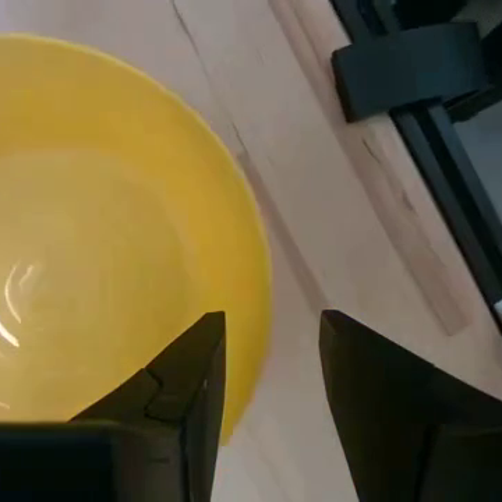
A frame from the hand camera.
Is the yellow bowl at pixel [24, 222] on the gripper's line, within 4 centimetres? Return a boolean. Answer: False
Along the approach vector, what's the offset from the TCP to the yellow bowl (cm)? Answer in a sentence. Answer: Depth-wise, along the approach, the yellow bowl lies in front of the fingers by 4.1 centimetres.
